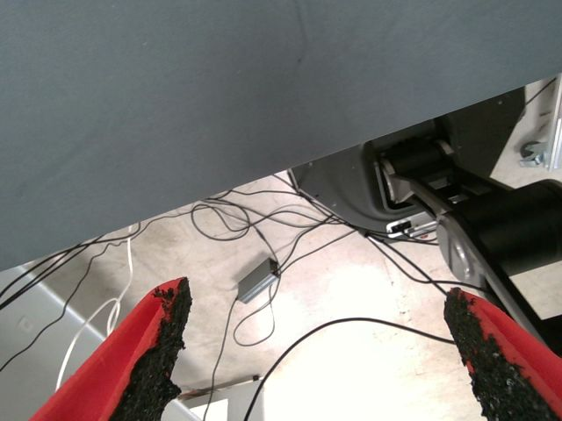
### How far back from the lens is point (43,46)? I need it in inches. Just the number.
7.3

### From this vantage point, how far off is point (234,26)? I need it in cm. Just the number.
19.0

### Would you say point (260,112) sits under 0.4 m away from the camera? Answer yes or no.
yes

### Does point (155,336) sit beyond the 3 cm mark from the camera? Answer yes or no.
yes

